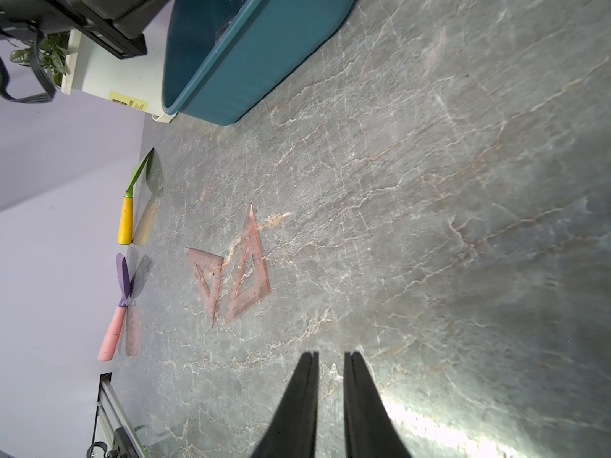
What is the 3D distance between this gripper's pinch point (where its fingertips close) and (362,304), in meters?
0.068

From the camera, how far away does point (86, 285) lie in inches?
25.13

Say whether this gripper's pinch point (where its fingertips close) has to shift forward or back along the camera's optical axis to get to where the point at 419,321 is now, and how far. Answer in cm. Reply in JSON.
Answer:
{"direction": "forward", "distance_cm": 3.6}

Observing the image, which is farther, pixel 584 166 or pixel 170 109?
pixel 170 109

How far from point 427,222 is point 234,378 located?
0.723 feet

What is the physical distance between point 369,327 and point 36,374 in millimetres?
772

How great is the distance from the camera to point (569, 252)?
0.302 ft

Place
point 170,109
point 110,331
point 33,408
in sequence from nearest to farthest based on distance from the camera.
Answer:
point 170,109 < point 110,331 < point 33,408

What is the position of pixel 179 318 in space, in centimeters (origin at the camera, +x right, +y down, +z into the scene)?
(-16.6, 11.1, 36.1)

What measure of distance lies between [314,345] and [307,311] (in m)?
0.022

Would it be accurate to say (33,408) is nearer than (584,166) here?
No

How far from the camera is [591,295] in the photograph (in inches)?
3.42

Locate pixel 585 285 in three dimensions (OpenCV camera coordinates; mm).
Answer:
(106, 20, 88)

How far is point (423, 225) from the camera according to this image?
0.442 feet

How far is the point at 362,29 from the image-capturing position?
0.180 metres

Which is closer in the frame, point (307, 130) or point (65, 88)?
point (307, 130)

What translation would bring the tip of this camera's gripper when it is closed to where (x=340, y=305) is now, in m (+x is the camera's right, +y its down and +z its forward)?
(0.015, -0.002, 0.074)

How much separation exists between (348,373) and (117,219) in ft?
2.479

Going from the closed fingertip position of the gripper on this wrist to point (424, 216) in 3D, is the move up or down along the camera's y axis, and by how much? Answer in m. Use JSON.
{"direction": "up", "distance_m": 0.055}

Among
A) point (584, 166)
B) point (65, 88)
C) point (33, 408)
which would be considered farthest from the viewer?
point (33, 408)

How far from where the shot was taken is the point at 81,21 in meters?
0.191

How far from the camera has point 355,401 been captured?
0.070 meters

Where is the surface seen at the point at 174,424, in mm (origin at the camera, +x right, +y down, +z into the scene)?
(-159, 223, 336)

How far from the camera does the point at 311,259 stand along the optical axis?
0.194 meters

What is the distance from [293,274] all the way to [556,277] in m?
0.158

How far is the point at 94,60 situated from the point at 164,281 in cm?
29.9

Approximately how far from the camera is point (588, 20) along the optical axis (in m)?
0.093
